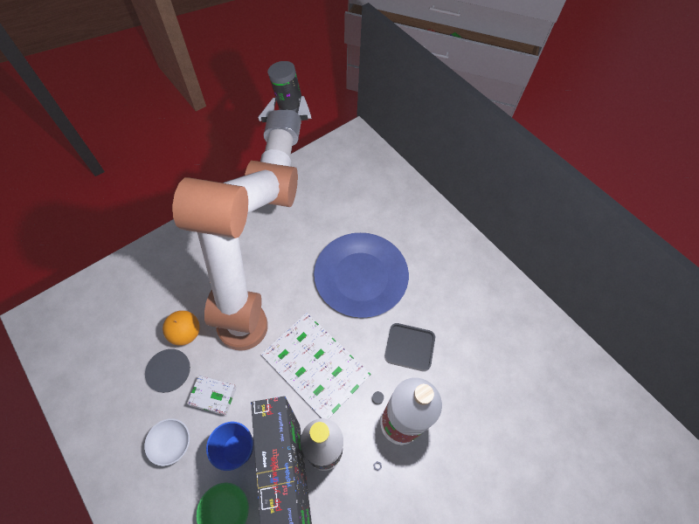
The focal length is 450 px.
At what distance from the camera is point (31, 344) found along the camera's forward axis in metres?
1.06

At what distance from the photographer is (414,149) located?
4.174 feet

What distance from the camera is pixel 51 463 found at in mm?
1550

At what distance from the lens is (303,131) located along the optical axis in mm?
2275

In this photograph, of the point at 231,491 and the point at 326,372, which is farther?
the point at 326,372

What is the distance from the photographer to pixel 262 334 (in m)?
1.05

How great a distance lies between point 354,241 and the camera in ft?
3.90

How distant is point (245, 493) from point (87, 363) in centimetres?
47.1

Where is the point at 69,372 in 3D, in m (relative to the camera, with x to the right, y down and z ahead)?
(-0.635, 0.251, 1.031)

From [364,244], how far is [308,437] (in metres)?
0.55

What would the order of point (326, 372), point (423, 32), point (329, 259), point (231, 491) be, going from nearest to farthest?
point (231, 491), point (326, 372), point (329, 259), point (423, 32)

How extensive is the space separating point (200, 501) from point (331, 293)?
0.52 metres

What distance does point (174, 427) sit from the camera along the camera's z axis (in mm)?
975

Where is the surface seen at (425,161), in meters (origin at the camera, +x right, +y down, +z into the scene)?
(0.211, -0.279, 1.257)

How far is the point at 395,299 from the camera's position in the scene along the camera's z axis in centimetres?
111.2

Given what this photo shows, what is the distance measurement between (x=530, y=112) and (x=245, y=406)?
2.11 meters

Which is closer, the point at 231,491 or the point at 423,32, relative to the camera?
the point at 231,491

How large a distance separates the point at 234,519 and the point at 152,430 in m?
0.25

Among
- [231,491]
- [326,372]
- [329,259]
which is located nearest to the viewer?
[231,491]

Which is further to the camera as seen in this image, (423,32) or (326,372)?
(423,32)

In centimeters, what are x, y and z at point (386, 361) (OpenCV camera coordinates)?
(8.6, 23.0, 105.3)

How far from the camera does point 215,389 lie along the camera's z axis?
0.99 m

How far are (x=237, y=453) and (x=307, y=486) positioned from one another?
0.16 metres
